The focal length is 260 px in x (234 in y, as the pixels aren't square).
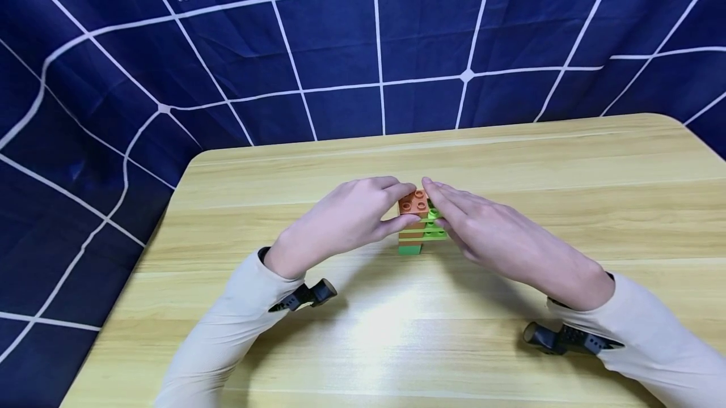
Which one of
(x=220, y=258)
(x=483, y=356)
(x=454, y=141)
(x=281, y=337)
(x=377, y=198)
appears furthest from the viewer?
(x=454, y=141)

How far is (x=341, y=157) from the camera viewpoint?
0.561 m

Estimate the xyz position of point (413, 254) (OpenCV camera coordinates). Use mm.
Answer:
(92, 87, 406)

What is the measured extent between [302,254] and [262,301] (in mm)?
60

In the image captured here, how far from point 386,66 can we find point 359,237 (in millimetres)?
389

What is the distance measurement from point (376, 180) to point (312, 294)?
0.511 ft

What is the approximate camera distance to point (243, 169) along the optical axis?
574 millimetres

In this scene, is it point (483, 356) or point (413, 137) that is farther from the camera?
point (413, 137)

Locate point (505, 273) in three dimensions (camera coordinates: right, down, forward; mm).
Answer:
(139, 72, 244)

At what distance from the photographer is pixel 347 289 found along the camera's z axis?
38.9 cm

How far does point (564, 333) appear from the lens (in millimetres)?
250

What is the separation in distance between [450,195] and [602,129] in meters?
0.458

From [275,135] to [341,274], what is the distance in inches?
15.22

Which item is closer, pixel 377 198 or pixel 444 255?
pixel 377 198

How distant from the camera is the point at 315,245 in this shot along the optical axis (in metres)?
0.243

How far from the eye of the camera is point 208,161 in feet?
1.986

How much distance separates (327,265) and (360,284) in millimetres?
59

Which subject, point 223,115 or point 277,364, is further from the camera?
point 223,115

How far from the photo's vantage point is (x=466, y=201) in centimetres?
27.2

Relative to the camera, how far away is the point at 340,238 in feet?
0.798

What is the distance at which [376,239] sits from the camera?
0.262 m

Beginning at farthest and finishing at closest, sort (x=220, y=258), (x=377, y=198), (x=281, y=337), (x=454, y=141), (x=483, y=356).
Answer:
(x=454, y=141), (x=220, y=258), (x=281, y=337), (x=483, y=356), (x=377, y=198)

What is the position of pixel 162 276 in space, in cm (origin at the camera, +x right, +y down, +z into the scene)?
(-31.9, 13.5, 43.8)
